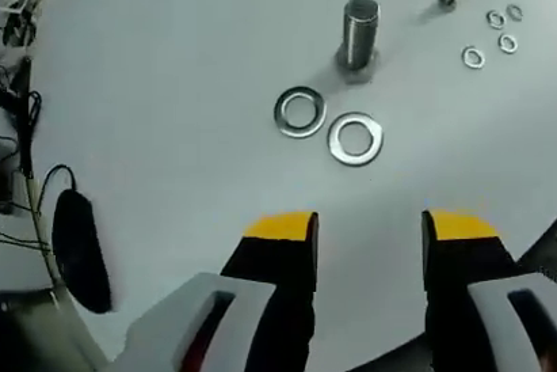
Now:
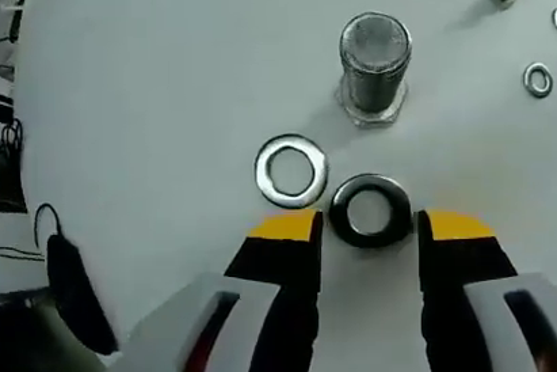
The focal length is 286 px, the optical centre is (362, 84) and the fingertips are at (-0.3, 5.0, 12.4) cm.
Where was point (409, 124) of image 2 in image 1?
[381, 81]
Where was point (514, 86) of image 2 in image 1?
[455, 61]
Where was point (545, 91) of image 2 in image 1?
[479, 66]
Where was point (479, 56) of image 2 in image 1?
[429, 41]
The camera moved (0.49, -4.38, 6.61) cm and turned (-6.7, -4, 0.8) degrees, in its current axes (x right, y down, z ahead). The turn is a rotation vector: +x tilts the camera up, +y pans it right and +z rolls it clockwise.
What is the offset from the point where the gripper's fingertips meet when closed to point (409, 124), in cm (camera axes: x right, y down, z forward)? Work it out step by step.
In image 1: (381, 81)
Lens distortion: small
With the camera's turn undone = (381, 81) rotated by (6.7, 4, -0.8) degrees = (401, 47)
Disparity in y = 47 - 124 = -77 px
Pixels from centre = 47 - 84 = -37 px
Depth = (focal length × move down - pixels from centre × move ahead) / disparity = (286 × (-4.38) - (-37) × 6.61) / (-77) = (-1252.68 - (-244.57)) / (-77) = -1008.11 / (-77) = 13.1 cm
Right of the camera = (x - centre x) × depth / focal length = (409 - 362) × 13.1 / 286 = 2.2 cm
Down from the camera = (y - centre y) × depth / focal length = (124 - 84) × 13.1 / 286 = 1.8 cm
Offset = (right, down, depth) - fingertips = (2.2, 1.8, 13.1) - (-0.3, 5.0, 12.4) = (2.5, -3.2, 0.7) cm
Between the fingers? no
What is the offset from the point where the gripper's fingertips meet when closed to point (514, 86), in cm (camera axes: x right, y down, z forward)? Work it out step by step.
In image 1: (455, 61)
Lens distortion: large, but it has little effect on this depth
With the camera's turn undone = (455, 61) rotated by (6.7, 4, -0.8) degrees = (479, 24)
Disparity in y = 24 - 86 = -62 px
Pixels from centre = 24 - 84 = -60 px
Depth = (focal length × move down - pixels from centre × move ahead) / disparity = (286 × (-4.38) - (-60) × 6.61) / (-62) = (-1252.68 - (-396.6)) / (-62) = -856.08 / (-62) = 13.8 cm
Right of the camera ≈ 8.1 cm
Down from the camera ≈ 0.1 cm
Offset = (right, down, depth) - fingertips = (8.1, 0.1, 13.8) - (-0.3, 5.0, 12.4) = (8.4, -4.9, 1.4) cm
Between the fingers? no
